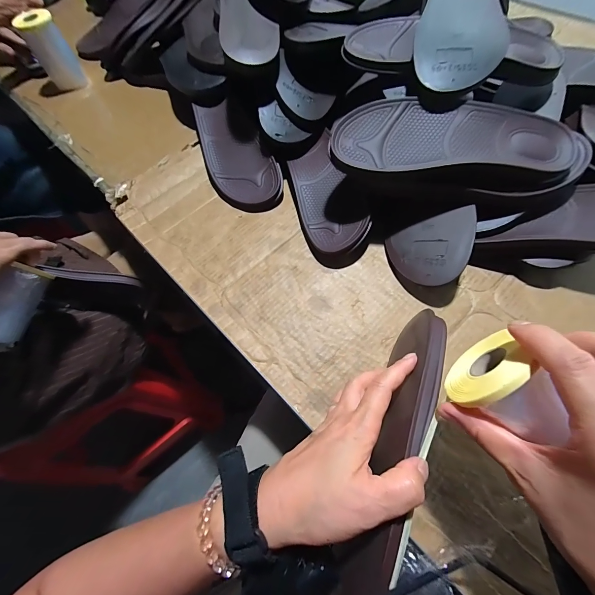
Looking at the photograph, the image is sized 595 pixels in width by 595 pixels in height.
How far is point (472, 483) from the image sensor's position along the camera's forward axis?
278mm

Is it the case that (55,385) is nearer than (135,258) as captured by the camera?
Yes

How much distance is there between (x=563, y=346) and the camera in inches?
6.28

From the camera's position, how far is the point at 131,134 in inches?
21.52

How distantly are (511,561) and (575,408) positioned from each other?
0.708ft

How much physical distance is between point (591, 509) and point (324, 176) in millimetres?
421

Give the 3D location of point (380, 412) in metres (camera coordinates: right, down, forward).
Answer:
(0.063, 0.088, 0.222)

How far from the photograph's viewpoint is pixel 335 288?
1.238 feet

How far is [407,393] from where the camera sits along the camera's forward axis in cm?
25.0

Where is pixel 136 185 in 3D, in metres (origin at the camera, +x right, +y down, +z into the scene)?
(-0.255, -0.176, 0.471)

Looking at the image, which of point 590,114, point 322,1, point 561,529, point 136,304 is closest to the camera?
point 561,529

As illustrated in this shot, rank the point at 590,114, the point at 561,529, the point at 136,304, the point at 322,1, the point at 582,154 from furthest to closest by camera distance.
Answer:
the point at 136,304 → the point at 322,1 → the point at 590,114 → the point at 582,154 → the point at 561,529

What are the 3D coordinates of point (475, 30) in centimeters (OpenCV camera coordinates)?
(20.5, -30.7, 35.3)

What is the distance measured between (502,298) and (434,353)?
178 mm

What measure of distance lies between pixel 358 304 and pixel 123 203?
386mm

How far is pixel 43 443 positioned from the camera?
545 millimetres

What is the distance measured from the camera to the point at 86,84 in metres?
0.622

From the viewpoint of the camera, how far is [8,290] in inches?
14.90

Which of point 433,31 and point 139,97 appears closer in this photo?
point 433,31

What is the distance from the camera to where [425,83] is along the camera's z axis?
0.343 metres

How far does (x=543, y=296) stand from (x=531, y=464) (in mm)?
270

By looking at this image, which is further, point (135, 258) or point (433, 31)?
point (135, 258)

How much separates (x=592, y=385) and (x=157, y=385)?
0.769m
